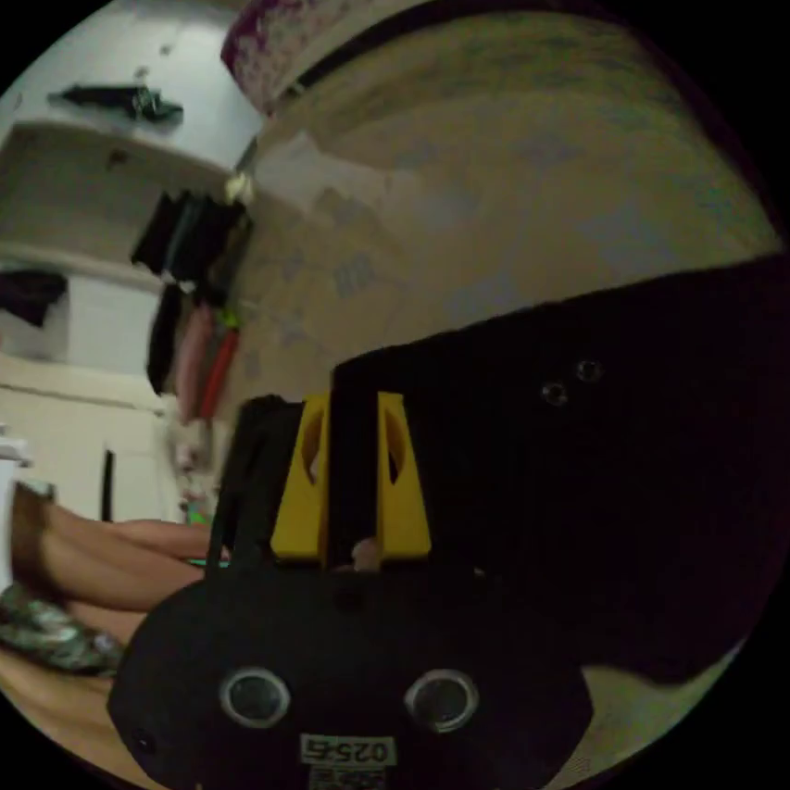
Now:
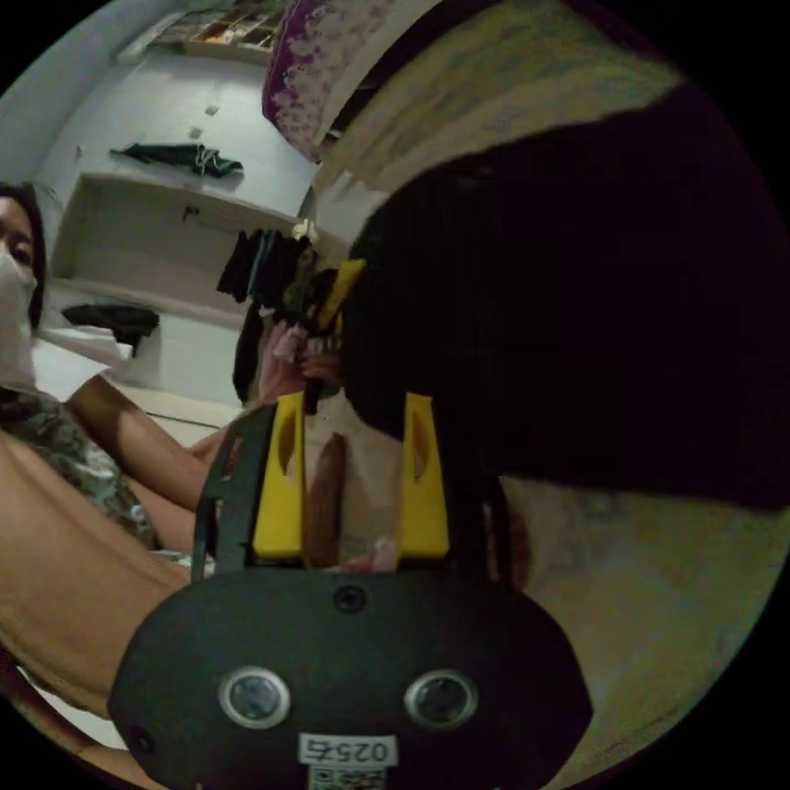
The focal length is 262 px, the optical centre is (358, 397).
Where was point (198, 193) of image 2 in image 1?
[130, 139]
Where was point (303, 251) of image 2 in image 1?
[236, 222]
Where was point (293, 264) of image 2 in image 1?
[221, 237]
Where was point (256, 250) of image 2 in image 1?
[179, 216]
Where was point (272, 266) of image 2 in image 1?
[199, 235]
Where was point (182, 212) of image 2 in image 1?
[108, 159]
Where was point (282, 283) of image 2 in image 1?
[206, 259]
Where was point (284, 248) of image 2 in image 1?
[215, 215]
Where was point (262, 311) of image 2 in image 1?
[181, 286]
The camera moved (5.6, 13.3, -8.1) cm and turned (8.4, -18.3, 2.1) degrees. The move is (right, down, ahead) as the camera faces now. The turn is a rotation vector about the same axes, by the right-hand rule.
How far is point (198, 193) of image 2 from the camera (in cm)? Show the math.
In image 1: (130, 139)
Lens distortion: too large to triangulate
Estimated depth ~ 150.4 cm
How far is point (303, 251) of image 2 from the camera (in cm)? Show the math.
In image 1: (236, 222)
Lens distortion: too large to triangulate
Estimated depth ~ 104.6 cm
